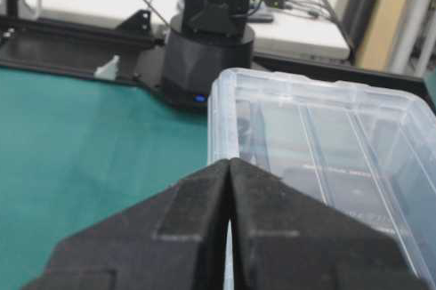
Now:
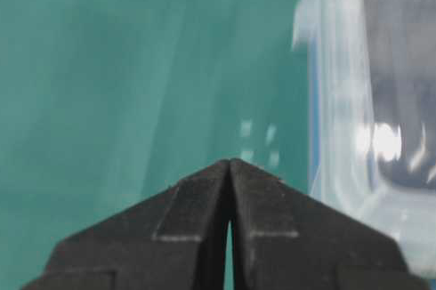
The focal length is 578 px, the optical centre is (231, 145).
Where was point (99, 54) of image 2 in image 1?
[9, 265]
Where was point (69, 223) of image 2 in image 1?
out of view
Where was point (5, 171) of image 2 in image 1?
out of view
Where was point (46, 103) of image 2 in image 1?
out of view
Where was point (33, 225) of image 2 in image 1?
out of view
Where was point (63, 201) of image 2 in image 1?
out of view
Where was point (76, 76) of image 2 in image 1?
out of view
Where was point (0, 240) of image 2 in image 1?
out of view
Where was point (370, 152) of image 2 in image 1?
out of view
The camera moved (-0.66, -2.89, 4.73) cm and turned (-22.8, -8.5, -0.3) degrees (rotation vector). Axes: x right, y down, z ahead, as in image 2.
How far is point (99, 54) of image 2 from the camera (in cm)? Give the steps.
Same point in image 1: (9, 265)
Lens distortion: small
With the camera's turn undone = (9, 265) rotated by (22.8, 8.5, 0.3) degrees = (104, 30)
Disparity in y = 30 - 54 = -24 px
Pixels from centre = 30 - 145 = -115 px
Depth = (focal length × move down - pixels from centre × move ahead) / disparity = (578 × (-2.89) - (-115) × 4.73) / (-24) = (-1670.42 - (-543.95)) / (-24) = -1126.47 / (-24) = 46.9 cm
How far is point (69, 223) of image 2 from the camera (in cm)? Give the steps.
Same point in image 1: out of view, so can't triangulate
Depth by eye ≈ 38.4 cm
